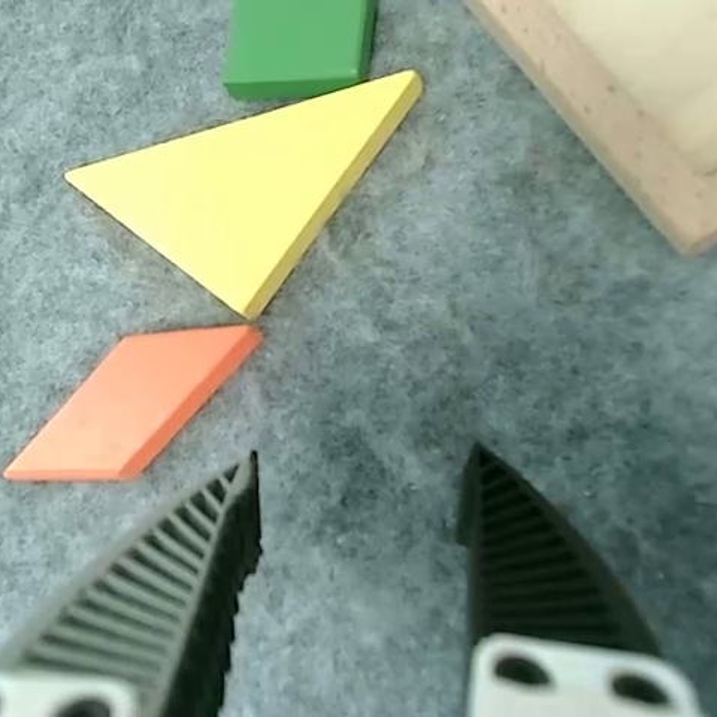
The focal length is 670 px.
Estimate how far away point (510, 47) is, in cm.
15.6
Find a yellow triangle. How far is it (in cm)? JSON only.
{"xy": [248, 196], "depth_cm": 16.2}
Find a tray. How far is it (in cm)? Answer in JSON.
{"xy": [631, 129], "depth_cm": 14.2}
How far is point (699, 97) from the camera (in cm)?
13.9
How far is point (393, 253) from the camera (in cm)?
15.7
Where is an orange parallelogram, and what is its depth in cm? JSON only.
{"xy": [130, 402], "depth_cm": 16.4}
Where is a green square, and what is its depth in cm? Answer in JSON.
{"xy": [299, 45], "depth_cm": 16.4}
